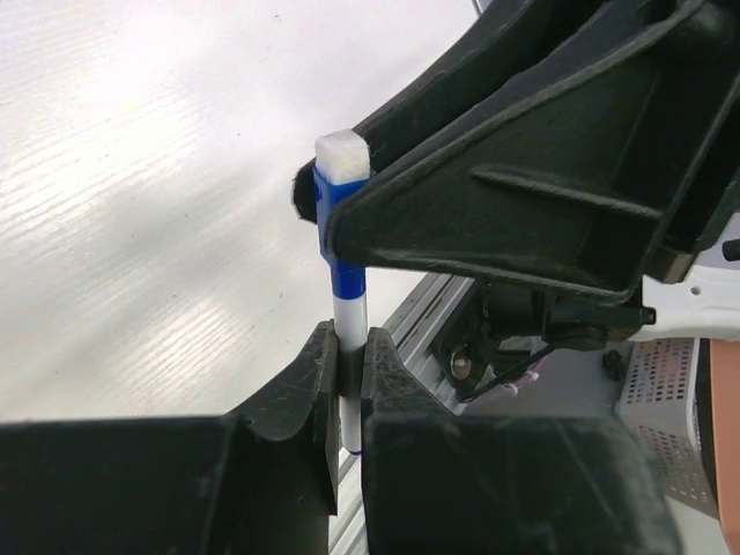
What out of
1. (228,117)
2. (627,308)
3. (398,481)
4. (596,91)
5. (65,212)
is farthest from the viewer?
(627,308)

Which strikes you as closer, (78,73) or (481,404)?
(78,73)

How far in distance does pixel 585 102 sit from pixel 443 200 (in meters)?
0.036

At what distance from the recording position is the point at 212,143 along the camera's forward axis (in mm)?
284

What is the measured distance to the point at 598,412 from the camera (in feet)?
2.080

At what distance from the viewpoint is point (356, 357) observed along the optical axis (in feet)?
0.410

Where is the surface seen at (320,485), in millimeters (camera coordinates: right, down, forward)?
(-9, 34, 75)

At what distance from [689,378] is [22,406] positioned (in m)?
0.703

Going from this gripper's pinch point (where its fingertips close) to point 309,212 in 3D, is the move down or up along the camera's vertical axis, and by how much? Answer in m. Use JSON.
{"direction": "up", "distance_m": 0.034}

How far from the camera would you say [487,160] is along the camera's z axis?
0.318 ft

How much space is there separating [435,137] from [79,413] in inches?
8.94

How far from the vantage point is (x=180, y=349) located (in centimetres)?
26.1

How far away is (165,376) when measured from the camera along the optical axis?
255mm

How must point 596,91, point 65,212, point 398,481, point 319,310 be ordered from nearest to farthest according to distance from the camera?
point 398,481 < point 596,91 < point 65,212 < point 319,310

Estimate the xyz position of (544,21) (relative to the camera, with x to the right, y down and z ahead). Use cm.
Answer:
(3.9, -6.1, 10.3)

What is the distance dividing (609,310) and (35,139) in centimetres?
39.3

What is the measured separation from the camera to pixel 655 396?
24.54 inches

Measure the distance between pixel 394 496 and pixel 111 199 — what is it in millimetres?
262

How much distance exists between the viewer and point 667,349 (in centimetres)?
66.3

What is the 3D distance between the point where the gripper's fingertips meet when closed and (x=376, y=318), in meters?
0.221

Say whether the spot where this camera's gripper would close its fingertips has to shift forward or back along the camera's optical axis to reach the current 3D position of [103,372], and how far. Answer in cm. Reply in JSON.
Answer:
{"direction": "forward", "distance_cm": 8.4}

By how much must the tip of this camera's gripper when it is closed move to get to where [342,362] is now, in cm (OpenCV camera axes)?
(-0.3, 0.6, -2.4)

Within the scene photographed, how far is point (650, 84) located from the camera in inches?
3.86

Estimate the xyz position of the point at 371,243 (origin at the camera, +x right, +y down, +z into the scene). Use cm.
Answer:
(0.0, -0.9, 9.9)

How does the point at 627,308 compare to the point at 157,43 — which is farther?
the point at 627,308

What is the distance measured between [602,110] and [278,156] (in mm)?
254

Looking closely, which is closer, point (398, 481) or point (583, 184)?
point (398, 481)
